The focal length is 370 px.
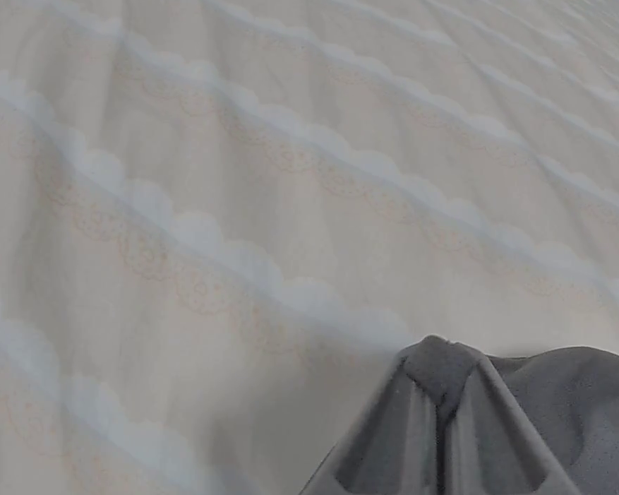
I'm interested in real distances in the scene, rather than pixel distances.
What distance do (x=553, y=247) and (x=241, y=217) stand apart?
164 millimetres

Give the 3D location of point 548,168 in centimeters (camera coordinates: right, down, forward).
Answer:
(15.6, -4.9, 20.4)

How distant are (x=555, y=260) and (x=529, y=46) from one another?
0.825 ft

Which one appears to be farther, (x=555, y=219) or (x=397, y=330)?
(x=555, y=219)

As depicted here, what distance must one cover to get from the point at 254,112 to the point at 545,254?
17.7 cm

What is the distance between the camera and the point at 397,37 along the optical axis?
24.7cm

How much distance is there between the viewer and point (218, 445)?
0.422 feet

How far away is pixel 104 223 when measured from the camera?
0.158 m

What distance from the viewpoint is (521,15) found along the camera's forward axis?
1.034ft

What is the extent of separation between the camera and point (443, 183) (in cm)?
18.8

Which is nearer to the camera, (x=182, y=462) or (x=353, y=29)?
(x=182, y=462)

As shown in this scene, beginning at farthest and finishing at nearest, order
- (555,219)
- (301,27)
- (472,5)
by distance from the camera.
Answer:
(472,5)
(301,27)
(555,219)

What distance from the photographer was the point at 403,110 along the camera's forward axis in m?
0.209

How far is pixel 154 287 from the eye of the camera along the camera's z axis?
5.90 inches

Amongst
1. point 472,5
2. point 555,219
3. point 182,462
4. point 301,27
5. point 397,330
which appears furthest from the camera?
point 472,5

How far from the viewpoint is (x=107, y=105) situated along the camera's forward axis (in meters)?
0.185

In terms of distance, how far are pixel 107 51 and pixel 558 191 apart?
0.298m

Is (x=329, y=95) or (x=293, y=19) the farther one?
(x=293, y=19)

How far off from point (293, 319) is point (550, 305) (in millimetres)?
125

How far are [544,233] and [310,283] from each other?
0.133 meters

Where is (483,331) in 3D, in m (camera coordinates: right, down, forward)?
(0.074, 0.040, 0.153)

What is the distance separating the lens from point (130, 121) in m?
0.182

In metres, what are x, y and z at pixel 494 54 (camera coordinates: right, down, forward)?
(0.154, -0.167, 0.260)
